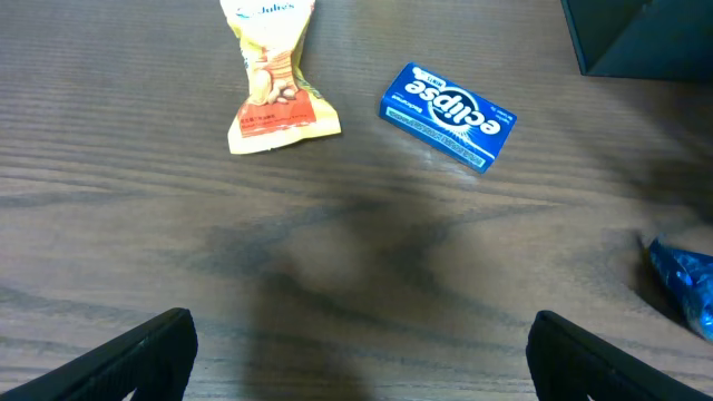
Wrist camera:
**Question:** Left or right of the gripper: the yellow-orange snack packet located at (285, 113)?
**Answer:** Left.

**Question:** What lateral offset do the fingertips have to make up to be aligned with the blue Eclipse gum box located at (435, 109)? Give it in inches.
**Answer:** 1.8 in to the right.

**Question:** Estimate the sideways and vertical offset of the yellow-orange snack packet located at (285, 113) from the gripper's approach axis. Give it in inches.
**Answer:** 1.7 in to the left, then 1.0 in up.

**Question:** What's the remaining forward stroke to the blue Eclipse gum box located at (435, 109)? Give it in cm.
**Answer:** 14.7 cm.

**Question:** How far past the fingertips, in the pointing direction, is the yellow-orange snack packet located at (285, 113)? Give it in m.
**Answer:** 0.141 m.

